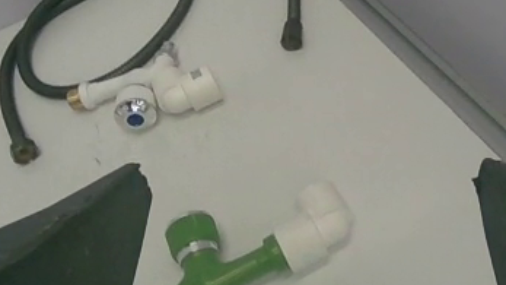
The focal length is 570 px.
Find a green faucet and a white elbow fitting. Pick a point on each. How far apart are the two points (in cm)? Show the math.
Green faucet: at (298, 244), depth ≈ 40.3 cm
White elbow fitting: at (321, 227), depth ≈ 41.5 cm
Gap across the image ≈ 1.9 cm
Depth gap = 41.5 - 40.3 = 1.2 cm
Straight-line distance = √(gap across the image² + depth gap²) = √(1.9² + 1.2²) = 2.2 cm
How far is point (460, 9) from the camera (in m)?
0.495
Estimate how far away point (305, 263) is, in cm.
40.5
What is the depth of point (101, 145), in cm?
53.4
